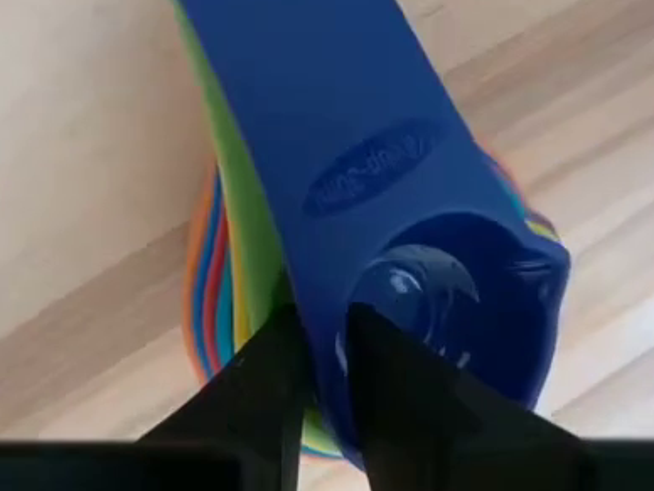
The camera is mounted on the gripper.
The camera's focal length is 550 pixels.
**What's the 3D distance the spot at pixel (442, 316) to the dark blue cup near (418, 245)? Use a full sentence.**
The straight-line distance between the spot at pixel (442, 316) and the dark blue cup near (418, 245) is 1.9 centimeters.

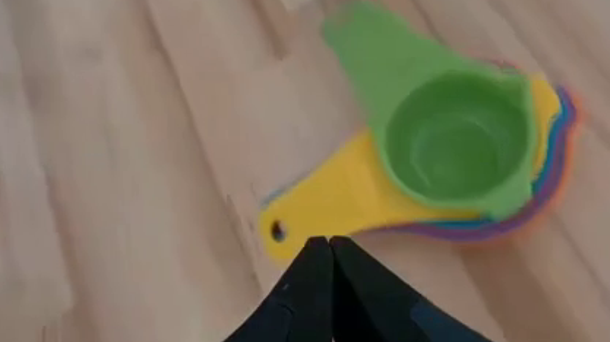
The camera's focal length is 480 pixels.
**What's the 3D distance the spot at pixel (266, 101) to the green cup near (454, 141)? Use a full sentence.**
The straight-line distance between the spot at pixel (266, 101) and the green cup near (454, 141) is 14.3 centimeters.

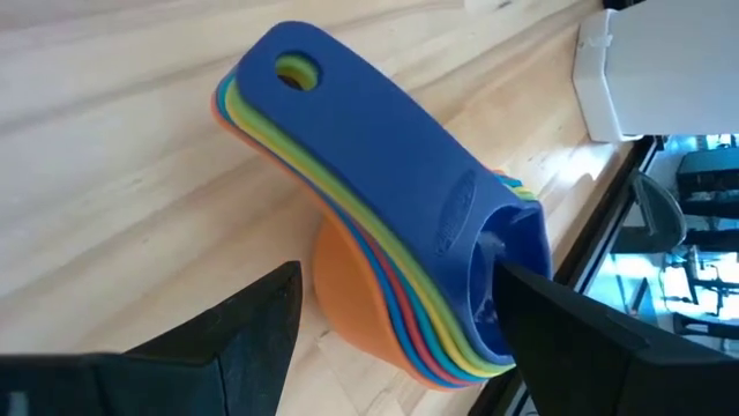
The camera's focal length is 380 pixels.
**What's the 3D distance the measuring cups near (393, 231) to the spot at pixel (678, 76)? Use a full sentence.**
The straight-line distance between the measuring cups near (393, 231) and the spot at pixel (678, 76) is 33.1 centimeters.

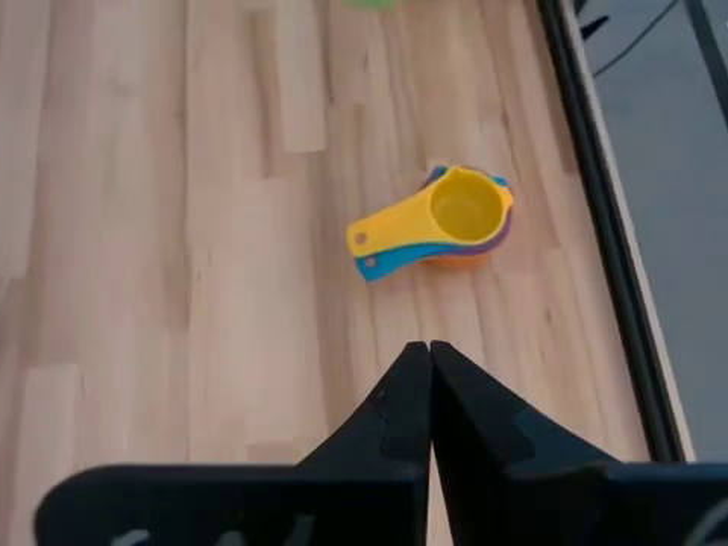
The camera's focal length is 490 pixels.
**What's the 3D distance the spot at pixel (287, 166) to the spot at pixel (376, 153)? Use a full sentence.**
The straight-line distance between the spot at pixel (287, 166) and the spot at pixel (376, 153) is 8.9 centimeters.

